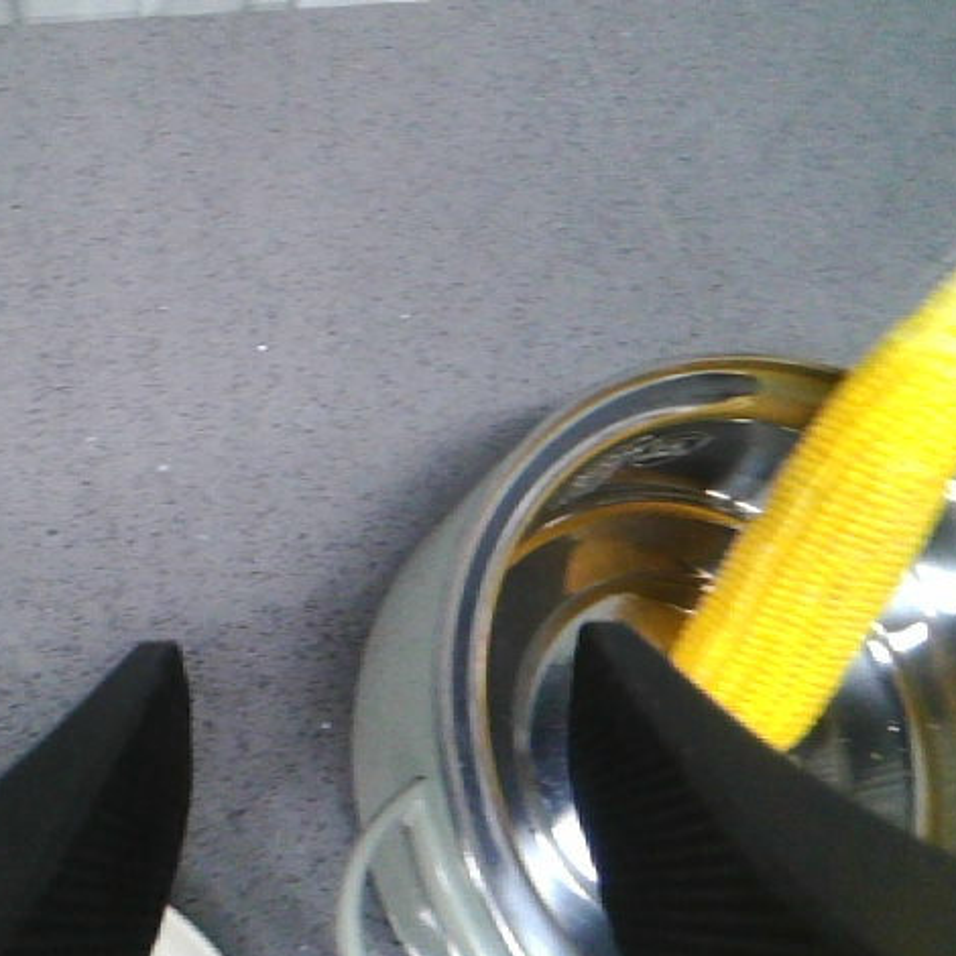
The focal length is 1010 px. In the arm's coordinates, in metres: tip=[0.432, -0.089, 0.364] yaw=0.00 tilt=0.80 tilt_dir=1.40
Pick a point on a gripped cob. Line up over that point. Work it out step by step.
Gripped cob: pixel (820, 560)
Spot straight below the gripper: (219, 825)
Offset right in the image: about 0.152 m
Offset up in the image: about 0.064 m
Image right, in the arm's axes = (cos(yaw), sin(yaw)) = (cos(0.00), sin(0.00)) = (1.000, 0.000)
Image up, in the arm's axes = (-sin(yaw), cos(yaw)) = (0.000, 1.000)
Move = offset right * image right + offset up * image up = 0.152 * (1.000, 0.000) + 0.064 * (0.000, 1.000) = (0.152, 0.064) m
Target = tip + move = (0.432, -0.089) + (0.152, 0.064) = (0.584, -0.025) m
Length of the move = sqrt(0.152^2 + 0.064^2) = 0.165 m
Lined up to begin with (within 0.02 m)? 0.165 >= 0.02, so no
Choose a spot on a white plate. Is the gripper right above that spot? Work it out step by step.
White plate: pixel (184, 936)
Spot straight below the gripper: (219, 825)
Offset right in the image: about -0.011 m
Offset up in the image: about -0.037 m
Image right, in the arm's axes = (cos(yaw), sin(yaw)) = (cos(0.00), sin(0.00)) = (1.000, 0.000)
Image up, in the arm's axes = (-sin(yaw), cos(yaw)) = (0.000, 1.000)
Move = offset right * image right + offset up * image up = -0.011 * (1.000, 0.000) + (-0.037) * (0.000, 1.000) = (-0.011, -0.037) m
Target = tip + move = (0.432, -0.089) + (-0.011, -0.037) = (0.421, -0.126) m
Length of the move = sqrt((-0.011)^2 + (-0.037)^2) = 0.039 m
Lined up (within 0.02 m)? 0.039 >= 0.02, so no
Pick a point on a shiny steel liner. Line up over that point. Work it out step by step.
Shiny steel liner: pixel (609, 517)
Spot straight below the gripper: (219, 825)
Offset right in the image: about 0.138 m
Offset up in the image: about 0.110 m
Image right, in the arm's axes = (cos(yaw), sin(yaw)) = (cos(0.00), sin(0.00)) = (1.000, 0.000)
Image up, in the arm's axes = (-sin(yaw), cos(yaw)) = (0.000, 1.000)
Move = offset right * image right + offset up * image up = 0.138 * (1.000, 0.000) + 0.110 * (0.000, 1.000) = (0.138, 0.110) m
Target = tip + move = (0.432, -0.089) + (0.138, 0.110) = (0.570, 0.021) m
Length of the move = sqrt(0.138^2 + 0.110^2) = 0.176 m
Lined up to begin with (within 0.02 m)? 0.176 >= 0.02, so no
